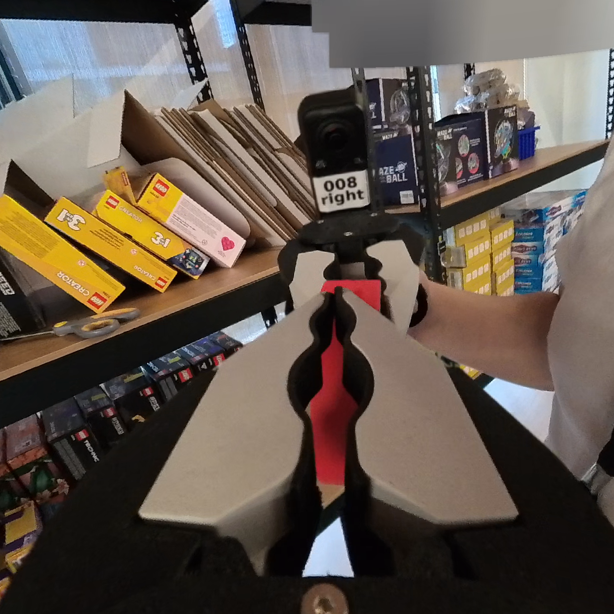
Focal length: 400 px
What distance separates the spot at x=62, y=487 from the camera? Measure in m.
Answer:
~0.873 m
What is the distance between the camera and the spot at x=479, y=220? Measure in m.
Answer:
~1.189 m
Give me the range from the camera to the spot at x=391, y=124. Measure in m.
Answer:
~1.292 m
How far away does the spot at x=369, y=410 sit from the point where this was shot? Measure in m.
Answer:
~0.082 m
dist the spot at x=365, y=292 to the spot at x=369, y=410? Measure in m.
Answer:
~0.099 m
